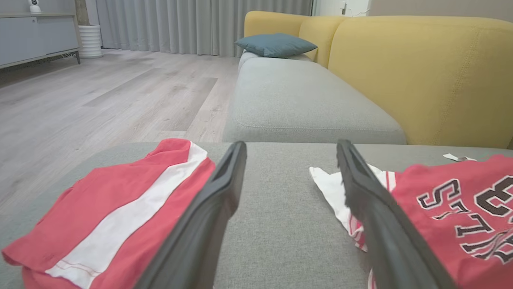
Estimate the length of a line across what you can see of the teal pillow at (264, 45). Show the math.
Real span ≈ 61.1 cm
Edges: (237, 45), (316, 45)
Span in pixels = 316 - 237 = 79 px
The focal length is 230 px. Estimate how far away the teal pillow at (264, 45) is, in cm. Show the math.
Distance = focal length * real span / span in pixels = 230 * 61.1 / 79 = 177.9 cm
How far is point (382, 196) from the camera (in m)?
0.073
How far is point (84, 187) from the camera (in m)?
0.271
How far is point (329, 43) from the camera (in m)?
1.670
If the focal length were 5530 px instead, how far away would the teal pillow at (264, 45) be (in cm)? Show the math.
Distance = focal length * real span / span in pixels = 5530 * 61.1 / 79 = 4277.0 cm
